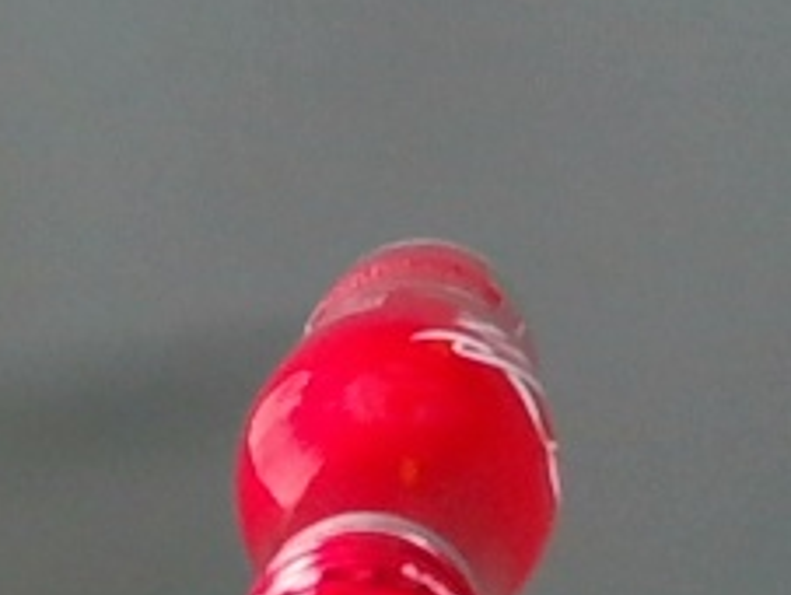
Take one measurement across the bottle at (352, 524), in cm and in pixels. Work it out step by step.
True size ≈ 4.3 cm
Opposite edges: (240, 519), (547, 534)
Size in pixels = √((547 − 240)² + (534 − 519)²) = 307 px
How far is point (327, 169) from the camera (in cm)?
57.5
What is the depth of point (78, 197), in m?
0.578
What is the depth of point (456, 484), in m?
0.173
